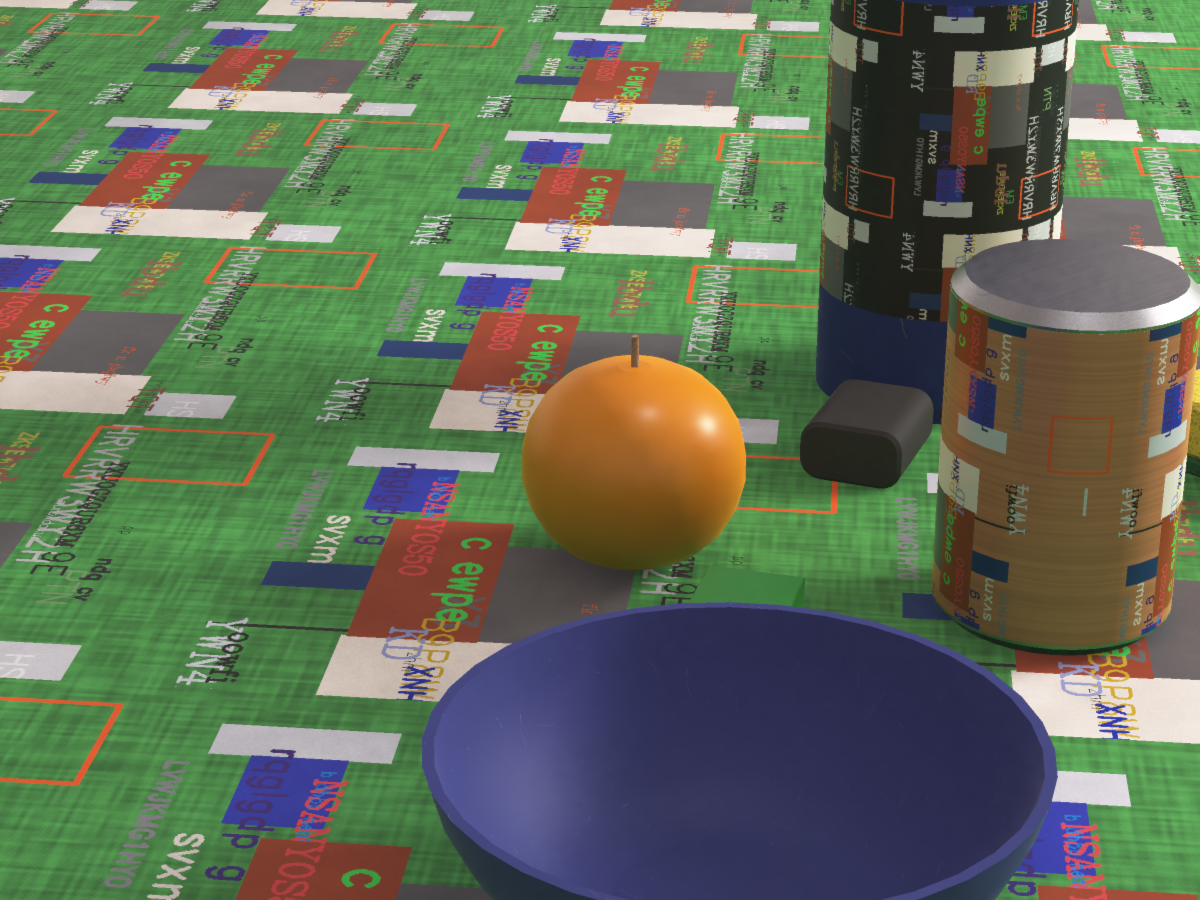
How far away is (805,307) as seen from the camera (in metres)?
1.059

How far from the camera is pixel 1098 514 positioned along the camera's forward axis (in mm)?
756

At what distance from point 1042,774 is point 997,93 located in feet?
1.135

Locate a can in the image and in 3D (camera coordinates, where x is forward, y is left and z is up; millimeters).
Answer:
(1064, 444), at (748, -135, 2)

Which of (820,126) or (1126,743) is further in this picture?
(820,126)

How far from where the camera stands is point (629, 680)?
2.271 feet

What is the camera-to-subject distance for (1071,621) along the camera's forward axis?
0.770 meters

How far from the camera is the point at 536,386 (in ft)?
3.205

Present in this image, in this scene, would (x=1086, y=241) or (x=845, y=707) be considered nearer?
(x=845, y=707)

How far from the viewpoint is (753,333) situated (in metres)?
1.031

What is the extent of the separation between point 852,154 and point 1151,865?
0.336m

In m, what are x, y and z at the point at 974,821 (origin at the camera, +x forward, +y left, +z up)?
(0.647, -0.094, -0.093)

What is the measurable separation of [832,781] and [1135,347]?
15.8 centimetres

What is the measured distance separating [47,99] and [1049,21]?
629mm

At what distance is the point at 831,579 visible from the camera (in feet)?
2.710

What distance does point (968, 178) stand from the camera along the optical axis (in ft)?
2.979

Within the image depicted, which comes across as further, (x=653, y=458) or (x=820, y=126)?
(x=820, y=126)

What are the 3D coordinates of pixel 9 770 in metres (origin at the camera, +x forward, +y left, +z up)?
(0.713, 0.163, -0.088)
